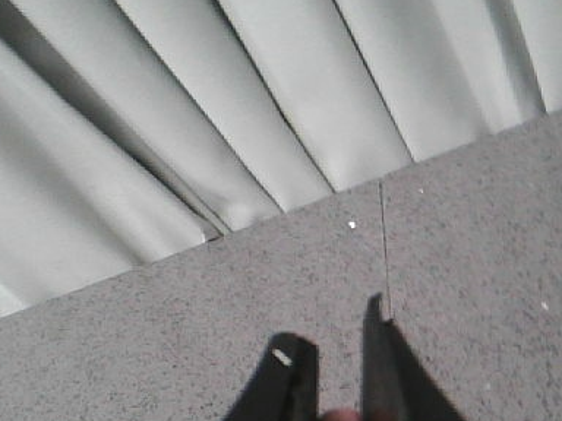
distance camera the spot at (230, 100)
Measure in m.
about 0.550 m
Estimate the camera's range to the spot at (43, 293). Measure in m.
about 0.685 m
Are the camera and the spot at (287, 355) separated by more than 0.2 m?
no
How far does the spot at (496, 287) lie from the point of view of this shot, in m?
about 0.429 m
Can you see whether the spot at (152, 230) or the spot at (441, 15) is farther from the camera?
the spot at (152, 230)
